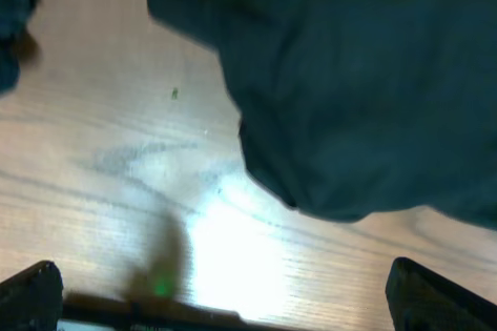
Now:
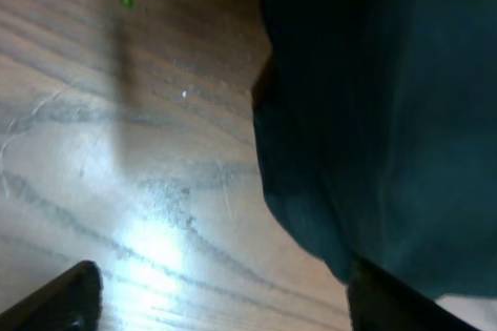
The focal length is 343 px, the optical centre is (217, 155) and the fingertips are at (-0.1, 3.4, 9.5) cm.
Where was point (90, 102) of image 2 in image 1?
[165, 142]
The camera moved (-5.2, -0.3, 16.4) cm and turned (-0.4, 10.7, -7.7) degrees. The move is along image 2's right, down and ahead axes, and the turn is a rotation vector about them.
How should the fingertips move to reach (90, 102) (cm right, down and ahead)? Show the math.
Same point in image 1: (165, 142)
Lens distortion: small
Corrected for the turn = (165, 142) rotated by (0.4, -10.7, 7.7) degrees = (99, 127)
Shift in y = 127 − 102 = 25 px
Pixels from centre = 127 − 155 = -28 px
Depth = (focal length × move down − pixels from centre × move ahead) ÷ shift = (343 × (-0.3) − (-28) × 16.4) ÷ 25 = (-102.9 − (-459.2)) ÷ 25 = 356.3 ÷ 25 = 14.3 cm
Right of the camera = (x − centre x) × depth ÷ focal length = (90 − 217) × 14.3 ÷ 343 = -5.3 cm
Down from the camera = (y − centre y) × depth ÷ focal length = (102 − 155) × 14.3 ÷ 343 = -2.2 cm
Offset = (right, down, depth) − fingertips = (-5.3, -2.2, 14.3) − (-0.1, 3.4, 9.5) = (-5.2, -5.6, 4.8) cm
Between the fingers? no
